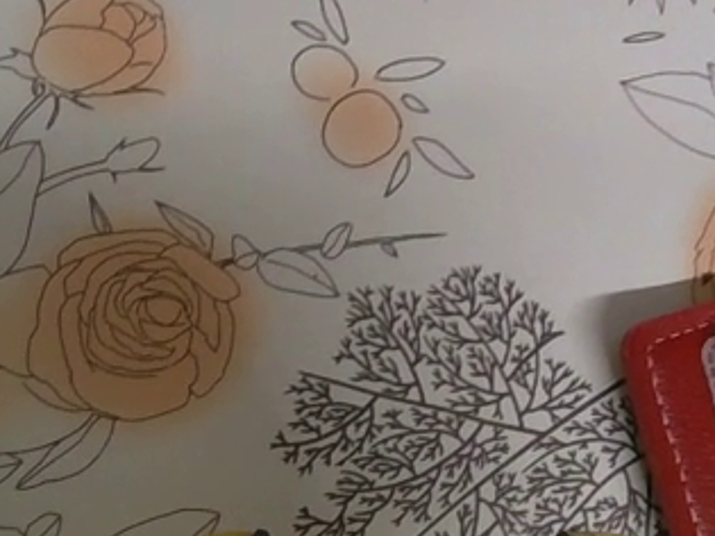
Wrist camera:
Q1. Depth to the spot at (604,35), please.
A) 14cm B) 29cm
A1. A

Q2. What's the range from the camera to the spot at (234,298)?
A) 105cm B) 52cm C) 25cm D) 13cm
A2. D

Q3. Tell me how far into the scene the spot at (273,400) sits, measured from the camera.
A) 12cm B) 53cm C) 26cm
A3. A

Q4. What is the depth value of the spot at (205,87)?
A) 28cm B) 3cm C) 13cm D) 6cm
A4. C

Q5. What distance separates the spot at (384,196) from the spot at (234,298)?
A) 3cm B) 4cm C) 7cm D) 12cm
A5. A

